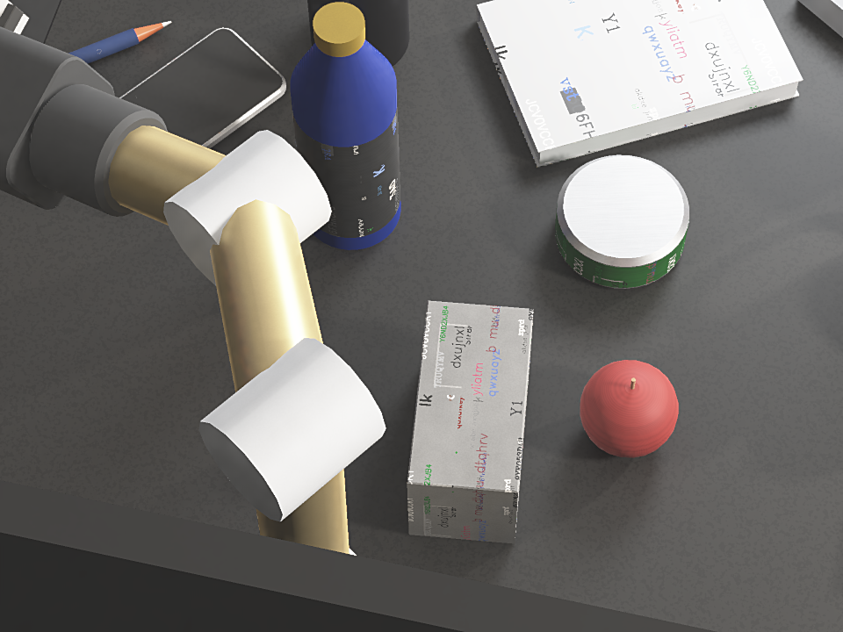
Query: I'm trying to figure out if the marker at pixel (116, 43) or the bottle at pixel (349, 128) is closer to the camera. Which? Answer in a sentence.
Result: The bottle is closer.
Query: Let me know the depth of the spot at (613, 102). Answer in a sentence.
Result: Its depth is about 1.43 meters.
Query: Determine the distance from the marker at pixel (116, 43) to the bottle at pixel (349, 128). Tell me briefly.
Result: About 0.26 meters apart.
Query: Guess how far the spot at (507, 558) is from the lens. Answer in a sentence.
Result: That's 1.29 meters.
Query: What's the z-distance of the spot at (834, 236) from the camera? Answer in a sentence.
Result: It's roughly 1.40 meters from the lens.
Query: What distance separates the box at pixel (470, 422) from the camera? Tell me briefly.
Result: Roughly 1.25 meters.
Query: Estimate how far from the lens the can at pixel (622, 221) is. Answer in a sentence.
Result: The can at pixel (622, 221) sits about 1.36 meters away.
